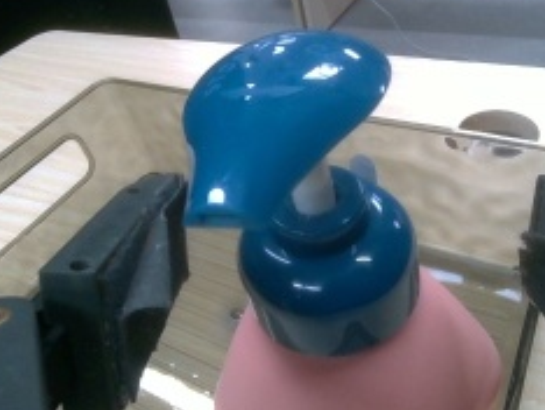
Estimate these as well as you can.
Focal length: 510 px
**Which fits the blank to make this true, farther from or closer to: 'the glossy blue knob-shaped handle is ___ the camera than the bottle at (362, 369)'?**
closer to

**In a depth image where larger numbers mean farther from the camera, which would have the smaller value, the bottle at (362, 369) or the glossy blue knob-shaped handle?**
the glossy blue knob-shaped handle

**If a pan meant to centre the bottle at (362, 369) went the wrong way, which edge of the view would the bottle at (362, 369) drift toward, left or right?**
right

